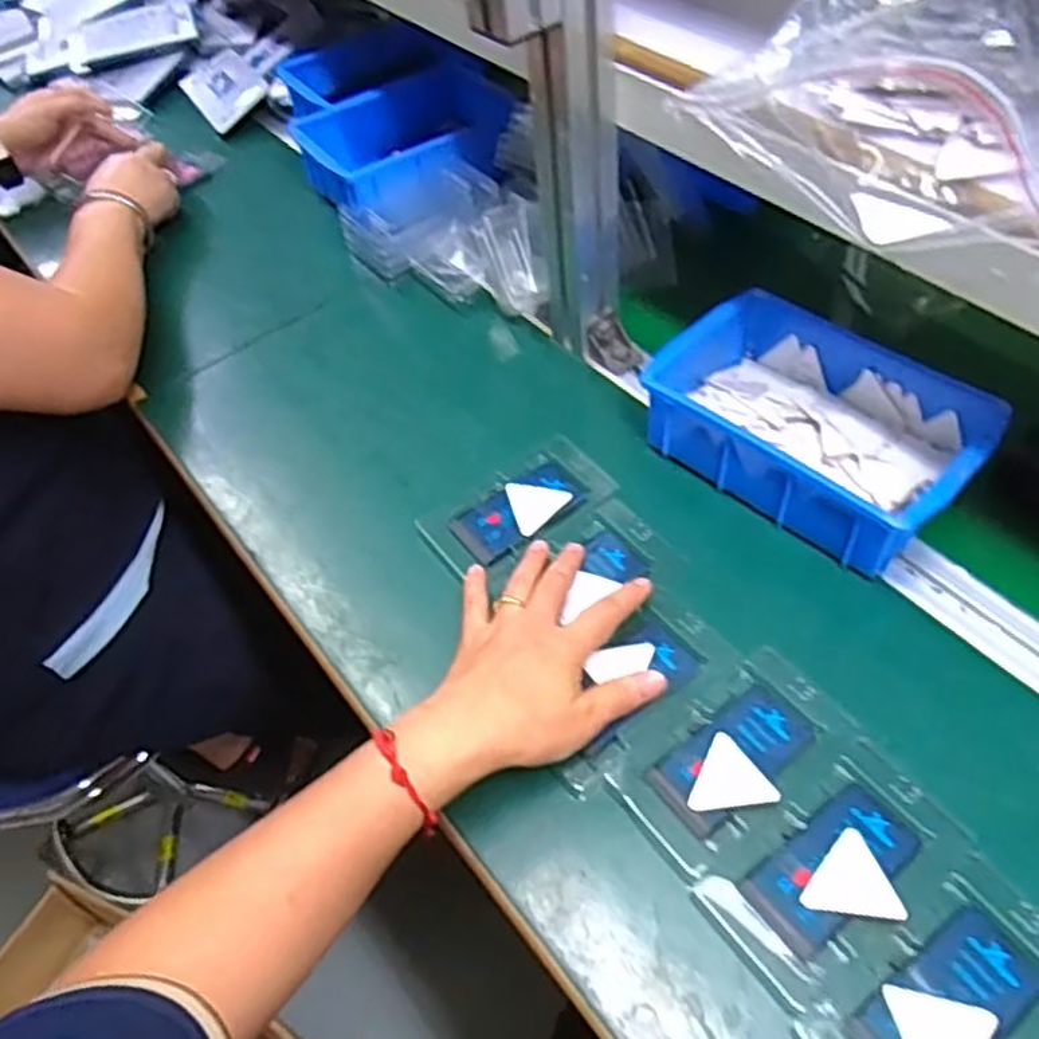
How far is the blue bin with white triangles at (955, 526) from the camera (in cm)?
58.5
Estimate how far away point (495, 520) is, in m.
0.593
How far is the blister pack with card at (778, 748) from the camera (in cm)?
47.5
